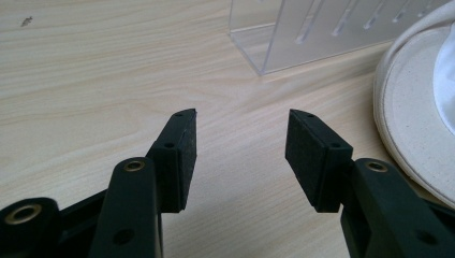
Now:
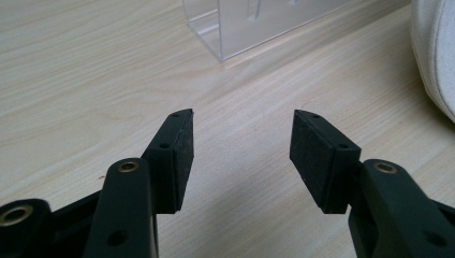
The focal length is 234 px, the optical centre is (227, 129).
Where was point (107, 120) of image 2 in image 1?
[147, 112]
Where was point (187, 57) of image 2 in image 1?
[227, 65]
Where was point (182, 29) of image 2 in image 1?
[224, 38]
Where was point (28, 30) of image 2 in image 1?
[71, 10]
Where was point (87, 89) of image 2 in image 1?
[128, 78]
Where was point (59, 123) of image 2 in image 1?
[98, 106]
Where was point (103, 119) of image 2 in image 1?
[143, 110]
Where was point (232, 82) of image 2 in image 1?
[270, 96]
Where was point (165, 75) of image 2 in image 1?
[206, 78]
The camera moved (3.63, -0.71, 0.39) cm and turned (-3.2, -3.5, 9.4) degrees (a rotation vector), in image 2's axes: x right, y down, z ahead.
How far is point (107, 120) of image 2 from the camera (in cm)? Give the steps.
Match in image 1: (147, 112)
Lens distortion: small
Without the rotation = (147, 112) rotated by (3.2, 3.5, -9.4) degrees = (160, 111)
Shift in x = 160 - 107 = 53 px
Pixels from centre = 160 - 227 = -67 px
Depth = (focal length * move right - pixels from centre * move ahead) / shift = (234 * 3.63 - (-67) * 0.39) / 53 = (849.42 - (-26.13)) / 53 = 875.55 / 53 = 16.5 cm
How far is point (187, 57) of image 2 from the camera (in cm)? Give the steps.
Match in image 1: (227, 65)
Lens distortion: small
Without the rotation = (227, 65) rotated by (3.2, 3.5, -9.4) degrees = (230, 50)
Shift in x = 230 - 187 = 43 px
Pixels from centre = 230 - 227 = 3 px
Depth = (focal length * move right - pixels from centre * move ahead) / shift = (234 * 3.63 - 3 * 0.39) / 43 = (849.42 - 1.17) / 43 = 848.25 / 43 = 19.7 cm
